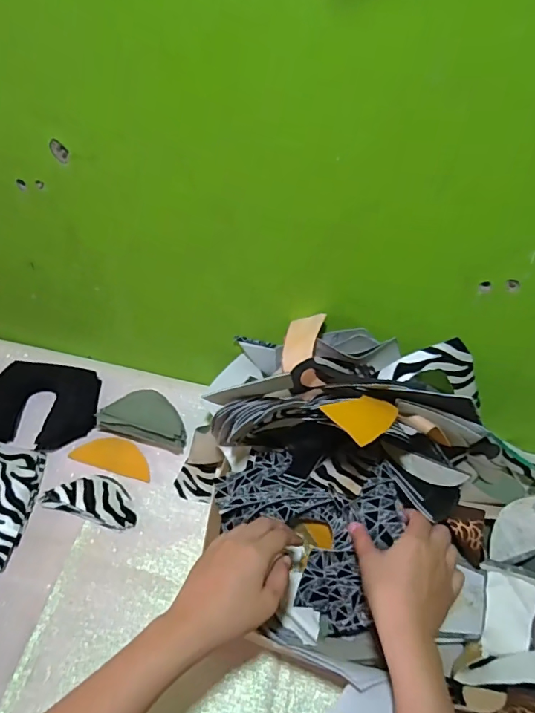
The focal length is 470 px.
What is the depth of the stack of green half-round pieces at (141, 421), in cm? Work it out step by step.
Endpoints: (97, 413), (186, 440)
Physical size ≈ 12.9 cm
Apparent size = √((186 - 97)² + (440 - 413)²) = 93 px
Distance = focal length · physical size / apparent size = 470 · 12.9 / 93 = 65.2 cm
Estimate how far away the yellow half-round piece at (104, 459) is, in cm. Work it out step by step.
Endpoints: (69, 453), (150, 479)
Physical size ≈ 11.5 cm
Apparent size = √((150 - 69)² + (479 - 453)²) = 85 px
Distance = focal length · physical size / apparent size = 470 · 11.5 / 85 = 63.6 cm
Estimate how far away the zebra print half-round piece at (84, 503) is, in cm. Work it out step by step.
Endpoints: (45, 492), (137, 522)
Physical size ≈ 12.1 cm
Apparent size = √((137 - 45)² + (522 - 492)²) = 97 px
Distance = focal length · physical size / apparent size = 470 · 12.1 / 97 = 58.6 cm
